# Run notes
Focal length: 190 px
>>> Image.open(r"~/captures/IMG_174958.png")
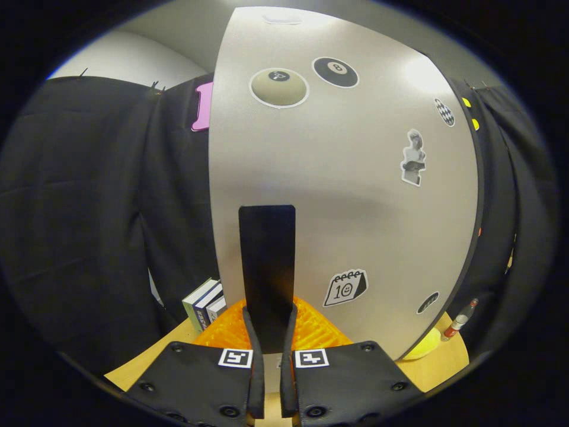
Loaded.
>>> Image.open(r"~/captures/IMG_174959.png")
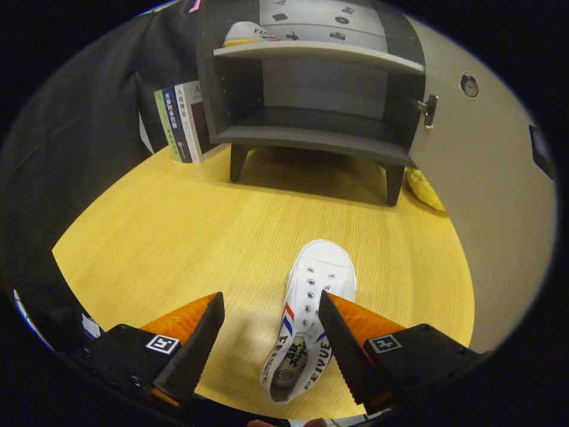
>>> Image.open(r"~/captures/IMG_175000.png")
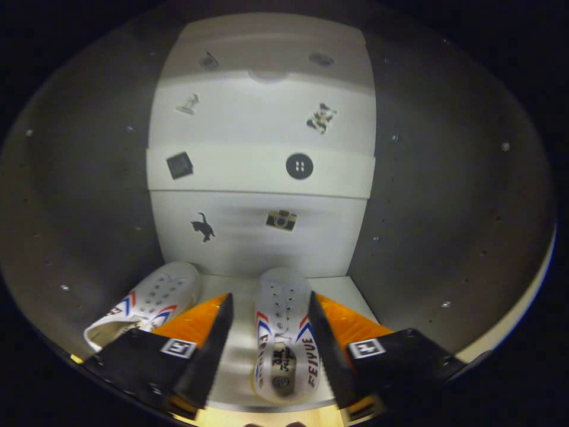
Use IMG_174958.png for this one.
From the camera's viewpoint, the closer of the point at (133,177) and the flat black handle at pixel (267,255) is the flat black handle at pixel (267,255).
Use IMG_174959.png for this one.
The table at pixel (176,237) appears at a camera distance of 28.9cm.
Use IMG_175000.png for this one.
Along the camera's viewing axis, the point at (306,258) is 32.6cm out.
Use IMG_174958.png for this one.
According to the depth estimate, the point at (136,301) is 62.3cm from the camera.
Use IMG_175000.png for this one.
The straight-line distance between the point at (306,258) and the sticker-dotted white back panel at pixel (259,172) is 18.1cm.
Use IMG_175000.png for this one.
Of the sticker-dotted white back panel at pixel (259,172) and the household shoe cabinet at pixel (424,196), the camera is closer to the household shoe cabinet.
